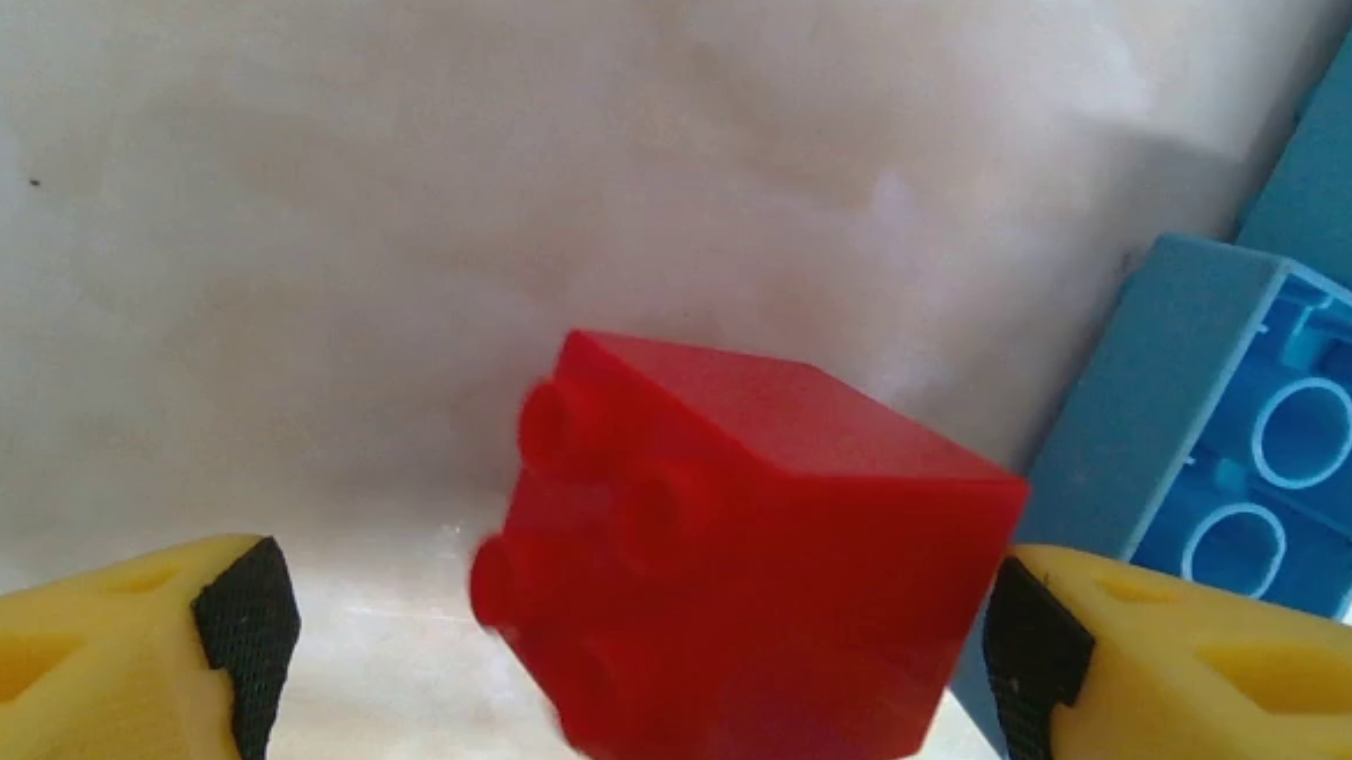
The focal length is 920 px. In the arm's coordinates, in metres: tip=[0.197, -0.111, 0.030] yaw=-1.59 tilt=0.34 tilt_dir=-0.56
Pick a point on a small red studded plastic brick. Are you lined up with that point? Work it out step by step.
Small red studded plastic brick: pixel (740, 564)
Where the gripper would land: (637, 586)
Error right in the picture ≈ 0.006 m
Error up in the picture ≈ 0.011 m
Picture right, in the arm's axes = (cos(yaw), sin(yaw)) = (cos(-1.59), sin(-1.59)) = (-0.019, -1.000)
Picture up, in the arm's axes = (-sin(yaw), cos(yaw)) = (1.000, -0.019)
Move = error right * picture right + error up * picture up = 0.006 * (-0.019, -1.000) + 0.011 * (1.000, -0.019) = (0.011, -0.006) m
Target = tip + move = (0.197, -0.111) + (0.011, -0.006) = (0.208, -0.117) m
Distance to move = sqrt(0.011^2 + (-0.006)^2) = 0.013 m
Lined up (within 0.02 m)? 0.013 < 0.02, so yes
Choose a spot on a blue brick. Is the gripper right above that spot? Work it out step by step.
Blue brick: pixel (1214, 448)
Where the gripper would land: (637, 586)
Error right in the picture ≈ 0.068 m
Error up in the picture ≈ 0.010 m
Picture right, in the arm's axes = (cos(yaw), sin(yaw)) = (cos(-1.59), sin(-1.59)) = (-0.019, -1.000)
Picture up, in the arm's axes = (-sin(yaw), cos(yaw)) = (1.000, -0.019)
Move = error right * picture right + error up * picture up = 0.068 * (-0.019, -1.000) + 0.010 * (1.000, -0.019) = (0.009, -0.068) m
Target = tip + move = (0.197, -0.111) + (0.009, -0.068) = (0.206, -0.179) m
Distance to move = sqrt(0.009^2 + (-0.068)^2) = 0.069 m
Lined up (within 0.02 m)? 0.069 >= 0.02, so no
